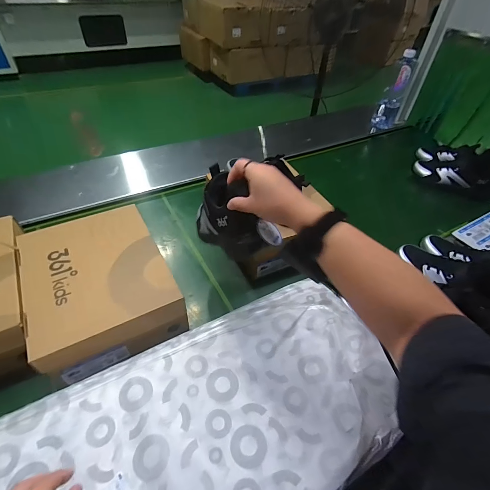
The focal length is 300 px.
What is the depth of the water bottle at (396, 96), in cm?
111.3
